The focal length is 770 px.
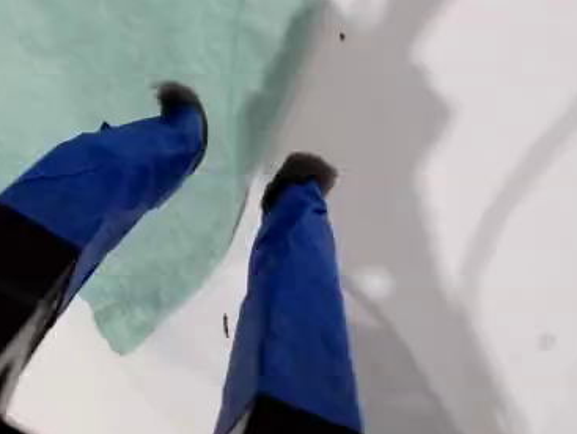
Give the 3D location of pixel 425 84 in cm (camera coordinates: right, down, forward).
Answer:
(5.2, -5.1, 29.7)

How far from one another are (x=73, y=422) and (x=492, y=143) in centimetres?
25.2

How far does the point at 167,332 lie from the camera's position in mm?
365

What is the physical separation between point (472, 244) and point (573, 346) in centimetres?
5.4

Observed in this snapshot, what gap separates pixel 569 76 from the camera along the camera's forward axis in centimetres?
27.7

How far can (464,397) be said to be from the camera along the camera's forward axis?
320mm

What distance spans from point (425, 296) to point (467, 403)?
0.048m

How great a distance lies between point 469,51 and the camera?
0.943ft

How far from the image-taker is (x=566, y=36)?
272mm

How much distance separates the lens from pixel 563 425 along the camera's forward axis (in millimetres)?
308

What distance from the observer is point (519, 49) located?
281mm

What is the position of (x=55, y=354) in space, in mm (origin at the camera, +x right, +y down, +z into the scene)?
(-118, 70, 388)

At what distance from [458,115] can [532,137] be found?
0.092 feet

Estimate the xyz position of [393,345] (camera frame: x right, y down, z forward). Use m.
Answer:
(0.044, 0.054, 0.326)

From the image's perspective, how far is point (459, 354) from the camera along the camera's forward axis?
31.7 centimetres

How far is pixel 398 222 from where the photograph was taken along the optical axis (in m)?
0.316

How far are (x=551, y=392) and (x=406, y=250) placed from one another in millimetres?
78
